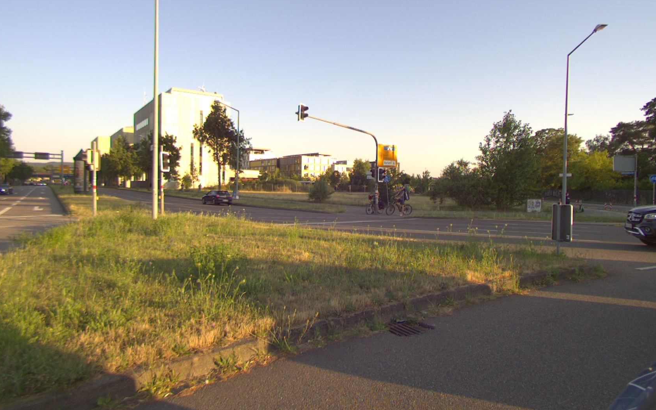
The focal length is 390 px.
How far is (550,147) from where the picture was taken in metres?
76.8

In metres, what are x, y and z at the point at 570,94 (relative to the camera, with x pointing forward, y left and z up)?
(22.71, -14.31, 6.30)

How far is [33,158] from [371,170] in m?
72.5

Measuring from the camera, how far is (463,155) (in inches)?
1237

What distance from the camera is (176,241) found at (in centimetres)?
877

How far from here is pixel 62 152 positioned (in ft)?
241

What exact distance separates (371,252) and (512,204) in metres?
29.1

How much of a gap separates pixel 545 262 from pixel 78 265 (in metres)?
8.19

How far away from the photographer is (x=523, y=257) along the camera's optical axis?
7.56 meters

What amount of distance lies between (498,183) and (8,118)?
5642 centimetres

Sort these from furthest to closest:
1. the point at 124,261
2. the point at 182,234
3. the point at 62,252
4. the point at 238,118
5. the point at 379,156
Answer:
the point at 238,118 → the point at 379,156 → the point at 182,234 → the point at 62,252 → the point at 124,261

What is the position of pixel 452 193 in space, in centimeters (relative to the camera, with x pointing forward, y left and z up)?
(3272, -1051, 92)

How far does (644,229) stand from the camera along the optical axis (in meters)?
10.9

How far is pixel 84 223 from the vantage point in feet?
41.1

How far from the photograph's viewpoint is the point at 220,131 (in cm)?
4438

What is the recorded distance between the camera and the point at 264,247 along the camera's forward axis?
842cm

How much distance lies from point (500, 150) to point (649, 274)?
2453 cm

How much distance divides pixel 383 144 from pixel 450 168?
26.8 feet

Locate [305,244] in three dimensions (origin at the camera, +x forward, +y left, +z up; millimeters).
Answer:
(8698, 490, -852)

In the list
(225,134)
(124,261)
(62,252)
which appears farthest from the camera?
(225,134)

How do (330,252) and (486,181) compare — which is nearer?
(330,252)

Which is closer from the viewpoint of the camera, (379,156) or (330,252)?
(330,252)
